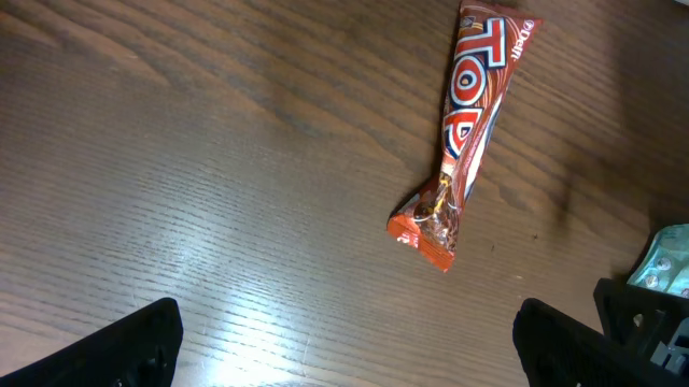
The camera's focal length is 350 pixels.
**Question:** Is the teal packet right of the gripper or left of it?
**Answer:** right

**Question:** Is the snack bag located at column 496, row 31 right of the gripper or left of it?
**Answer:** right

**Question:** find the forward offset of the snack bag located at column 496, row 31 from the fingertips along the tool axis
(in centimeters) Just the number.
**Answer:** 17

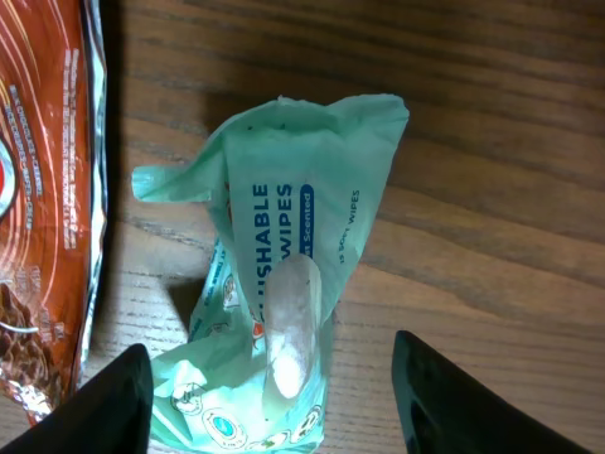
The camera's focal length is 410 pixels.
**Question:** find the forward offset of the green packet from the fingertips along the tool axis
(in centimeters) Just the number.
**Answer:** 2

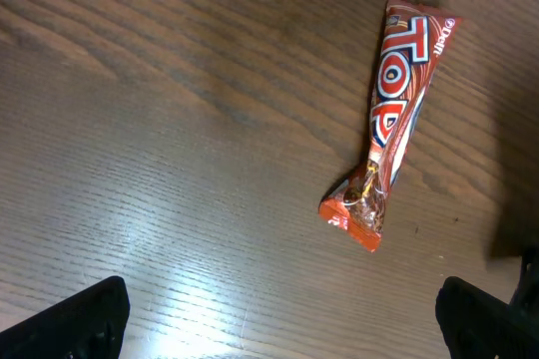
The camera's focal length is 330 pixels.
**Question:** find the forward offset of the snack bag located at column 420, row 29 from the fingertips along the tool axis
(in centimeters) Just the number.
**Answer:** 17

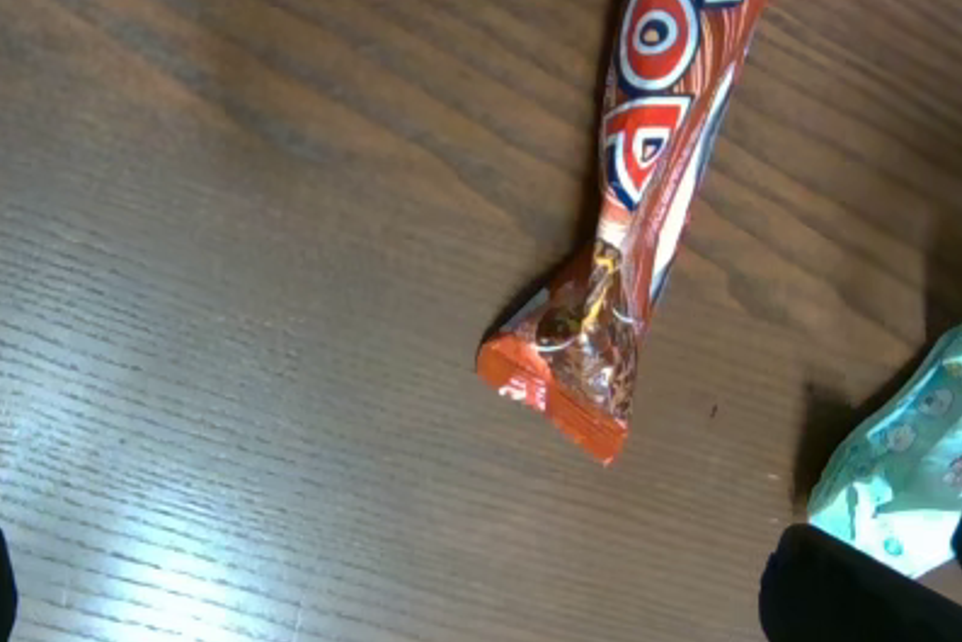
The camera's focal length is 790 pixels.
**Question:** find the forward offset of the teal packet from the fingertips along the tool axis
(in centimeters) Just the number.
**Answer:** 14

